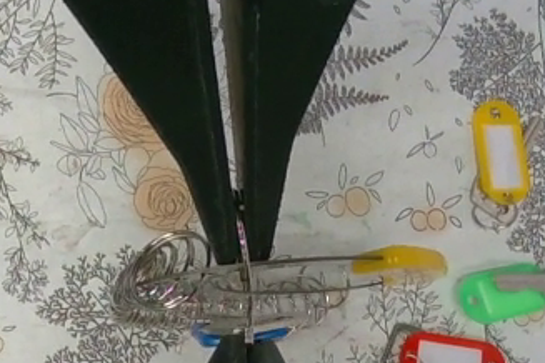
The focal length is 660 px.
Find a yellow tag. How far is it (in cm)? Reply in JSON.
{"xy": [497, 124], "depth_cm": 29.1}
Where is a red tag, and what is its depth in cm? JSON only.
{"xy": [437, 360], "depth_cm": 27.8}
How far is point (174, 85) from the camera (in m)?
0.10
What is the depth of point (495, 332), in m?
0.29
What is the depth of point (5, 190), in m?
0.26
